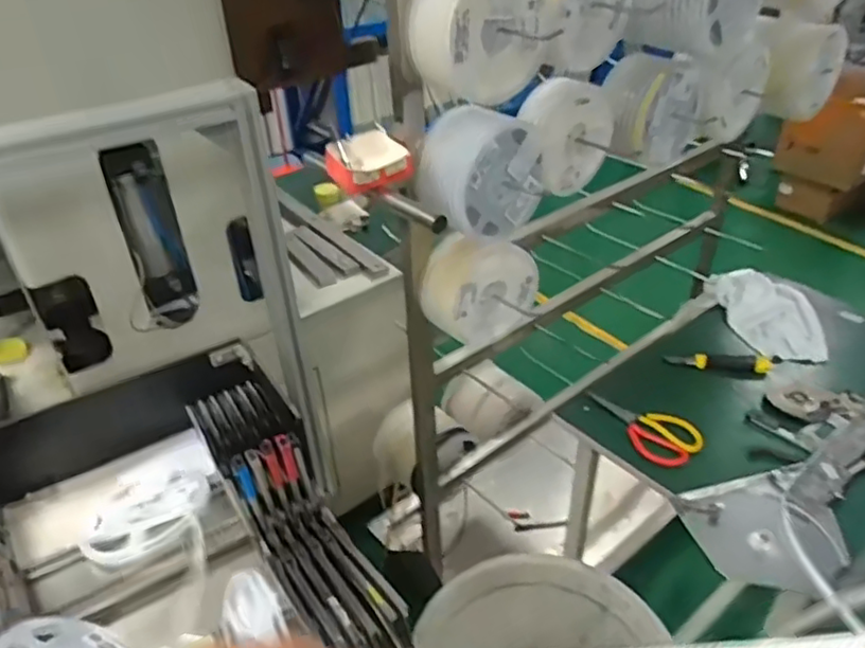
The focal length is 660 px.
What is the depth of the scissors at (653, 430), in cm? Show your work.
Edges: (596, 403), (701, 432)
Real span parallel to the image plane ≈ 17.8 cm
Apparent span = √((701 - 596)² + (432 - 403)²) = 109 px
Depth = focal length · real span / apparent span = 660 · 17.8 / 109 = 107.8 cm
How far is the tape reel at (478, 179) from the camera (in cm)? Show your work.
Edges: (479, 106), (479, 235)
Real span parallel to the image plane ≈ 18.6 cm
Apparent span = 235 - 106 = 129 px
Depth = focal length · real span / apparent span = 660 · 18.6 / 129 = 95.2 cm
